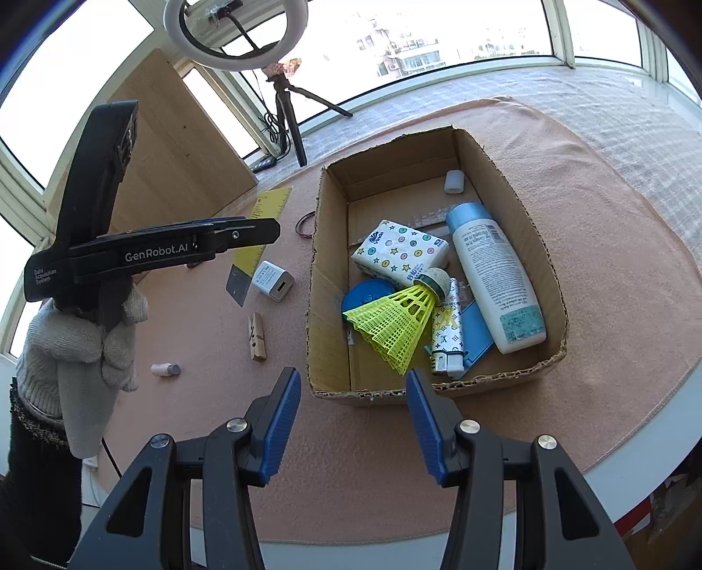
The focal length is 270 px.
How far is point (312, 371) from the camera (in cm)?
17.7
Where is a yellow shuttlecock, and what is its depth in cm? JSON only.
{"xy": [393, 321], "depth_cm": 17.3}
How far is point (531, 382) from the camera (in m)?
0.166
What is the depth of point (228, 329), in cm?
32.9
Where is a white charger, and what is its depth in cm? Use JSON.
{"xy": [274, 282], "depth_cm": 29.5}
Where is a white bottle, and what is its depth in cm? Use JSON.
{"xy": [500, 286], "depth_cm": 17.0}
